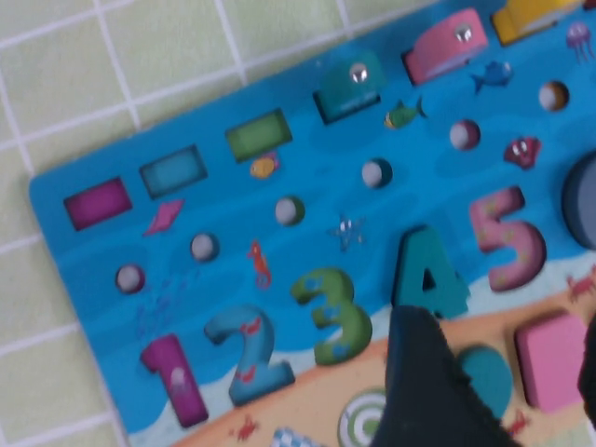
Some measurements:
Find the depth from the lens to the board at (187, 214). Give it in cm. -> 23.3 centimeters, roughly.
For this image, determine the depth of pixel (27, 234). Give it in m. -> About 0.238 meters from the camera.
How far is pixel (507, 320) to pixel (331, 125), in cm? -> Looks like 10.8 centimeters.
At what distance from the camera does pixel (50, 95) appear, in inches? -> Maybe 9.4 inches.
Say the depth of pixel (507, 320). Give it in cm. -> Its depth is about 23.5 centimeters.
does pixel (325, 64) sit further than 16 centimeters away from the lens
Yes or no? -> Yes.
